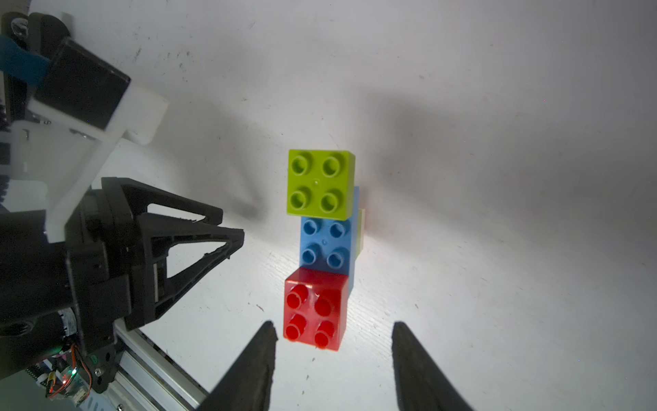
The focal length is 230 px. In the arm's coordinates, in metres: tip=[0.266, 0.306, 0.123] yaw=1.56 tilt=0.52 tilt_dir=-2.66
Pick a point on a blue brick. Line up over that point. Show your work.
Blue brick: pixel (327, 245)
Where the gripper would land: (336, 319)
Offset right in the picture ≈ -0.008 m
Offset up in the picture ≈ 0.030 m
Picture right, in the arm's axes = (cos(yaw), sin(yaw)) = (cos(1.56), sin(1.56)) = (0.011, 1.000)
Picture up, in the arm's axes = (-sin(yaw), cos(yaw)) = (-1.000, 0.011)
Move = offset right × picture right + offset up × picture up = -0.008 × (0.011, 1.000) + 0.030 × (-1.000, 0.011) = (-0.030, -0.008) m
Goal = tip + move = (0.266, 0.306) + (-0.030, -0.008) = (0.236, 0.298) m
Distance to move = √((-0.030)² + (-0.008)²) = 0.031 m
Lined up before moving (within 0.02 m)? 0.031 ≥ 0.02, so no
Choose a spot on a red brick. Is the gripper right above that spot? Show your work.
Red brick: pixel (314, 307)
Where the gripper would land: (336, 319)
Offset right in the picture ≈ -0.011 m
Offset up in the picture ≈ 0.005 m
Picture right, in the arm's axes = (cos(yaw), sin(yaw)) = (cos(1.56), sin(1.56)) = (0.011, 1.000)
Picture up, in the arm's axes = (-sin(yaw), cos(yaw)) = (-1.000, 0.011)
Move = offset right × picture right + offset up × picture up = -0.011 × (0.011, 1.000) + 0.005 × (-1.000, 0.011) = (-0.005, -0.011) m
Goal = tip + move = (0.266, 0.306) + (-0.005, -0.011) = (0.261, 0.295) m
Distance to move = √((-0.005)² + (-0.011)²) = 0.012 m
Lined up (within 0.02 m)? 0.012 < 0.02, so yes
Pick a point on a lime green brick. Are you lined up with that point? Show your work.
Lime green brick: pixel (322, 183)
Where the gripper would land: (336, 319)
Offset right in the picture ≈ -0.007 m
Offset up in the picture ≈ 0.060 m
Picture right, in the arm's axes = (cos(yaw), sin(yaw)) = (cos(1.56), sin(1.56)) = (0.011, 1.000)
Picture up, in the arm's axes = (-sin(yaw), cos(yaw)) = (-1.000, 0.011)
Move = offset right × picture right + offset up × picture up = -0.007 × (0.011, 1.000) + 0.060 × (-1.000, 0.011) = (-0.060, -0.006) m
Goal = tip + move = (0.266, 0.306) + (-0.060, -0.006) = (0.206, 0.300) m
Distance to move = √((-0.060)² + (-0.006)²) = 0.060 m
Lined up (within 0.02 m)? 0.060 ≥ 0.02, so no
